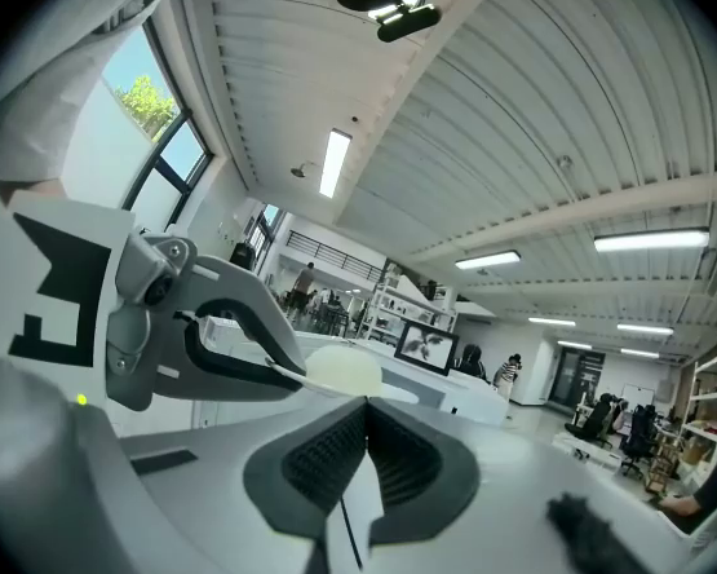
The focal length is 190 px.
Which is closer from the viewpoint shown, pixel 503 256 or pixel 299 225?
pixel 503 256

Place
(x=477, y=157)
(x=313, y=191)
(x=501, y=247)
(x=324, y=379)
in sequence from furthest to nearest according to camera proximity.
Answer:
1. (x=313, y=191)
2. (x=501, y=247)
3. (x=477, y=157)
4. (x=324, y=379)

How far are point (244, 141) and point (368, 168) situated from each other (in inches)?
74.93

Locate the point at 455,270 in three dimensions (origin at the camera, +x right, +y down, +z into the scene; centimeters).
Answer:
(196.3, -34.7, 370.5)

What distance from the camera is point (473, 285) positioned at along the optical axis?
3.792 meters

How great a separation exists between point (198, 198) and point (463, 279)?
15.943 ft

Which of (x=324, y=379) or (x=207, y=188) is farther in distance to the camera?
(x=207, y=188)

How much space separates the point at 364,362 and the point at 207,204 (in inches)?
134.77

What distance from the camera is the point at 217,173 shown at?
7.573ft

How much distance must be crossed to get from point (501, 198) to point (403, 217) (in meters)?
1.467

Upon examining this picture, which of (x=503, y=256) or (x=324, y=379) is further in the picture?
(x=503, y=256)

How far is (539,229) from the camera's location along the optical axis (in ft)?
5.506

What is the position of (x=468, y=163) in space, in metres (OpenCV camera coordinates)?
(1.057, -1.232, 1.596)

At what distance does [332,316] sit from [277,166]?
8.930ft

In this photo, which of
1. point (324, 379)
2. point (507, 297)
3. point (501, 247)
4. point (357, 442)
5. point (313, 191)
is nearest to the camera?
point (357, 442)

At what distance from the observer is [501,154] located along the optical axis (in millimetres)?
1318

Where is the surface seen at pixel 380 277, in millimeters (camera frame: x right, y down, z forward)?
(436, -195, 3866)

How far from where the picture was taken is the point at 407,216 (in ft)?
9.470

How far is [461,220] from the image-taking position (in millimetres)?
2471

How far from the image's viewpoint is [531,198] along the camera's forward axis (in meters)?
1.555

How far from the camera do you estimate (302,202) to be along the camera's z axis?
3.506 metres

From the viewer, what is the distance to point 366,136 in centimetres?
178.0

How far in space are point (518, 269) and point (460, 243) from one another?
129.3cm
